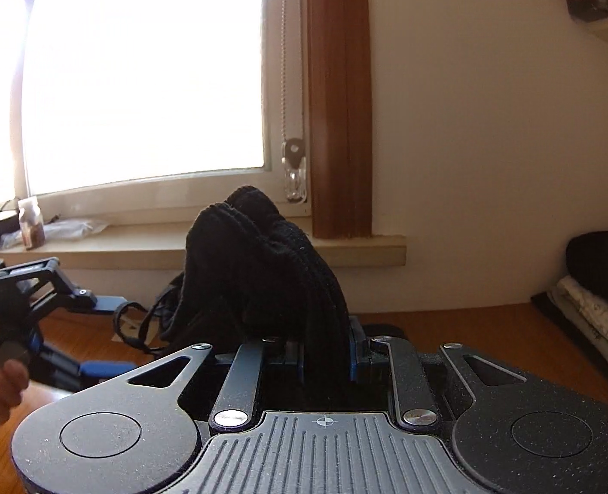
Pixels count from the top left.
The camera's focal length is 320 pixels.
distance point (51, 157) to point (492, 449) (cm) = 80.1
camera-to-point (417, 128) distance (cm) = 38.1
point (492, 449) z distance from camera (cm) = 4.3
